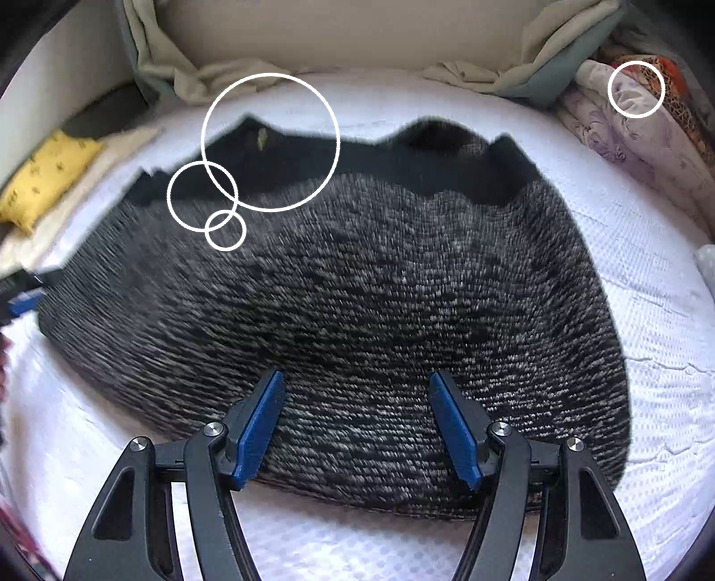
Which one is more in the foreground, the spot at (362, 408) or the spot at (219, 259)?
That's the spot at (362, 408).
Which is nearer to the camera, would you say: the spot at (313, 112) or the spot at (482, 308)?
The spot at (482, 308) is nearer.
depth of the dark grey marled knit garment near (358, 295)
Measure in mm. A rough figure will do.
The camera is 124 millimeters from the dark grey marled knit garment near (358, 295).
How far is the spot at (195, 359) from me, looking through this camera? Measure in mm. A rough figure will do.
113 millimeters or so.
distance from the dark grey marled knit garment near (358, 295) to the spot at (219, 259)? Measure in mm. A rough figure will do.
76 millimeters or so.
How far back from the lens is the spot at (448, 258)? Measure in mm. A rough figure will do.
Its depth is about 134 millimeters.
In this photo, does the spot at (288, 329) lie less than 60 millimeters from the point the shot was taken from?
no
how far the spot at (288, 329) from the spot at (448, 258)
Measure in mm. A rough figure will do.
86 millimeters
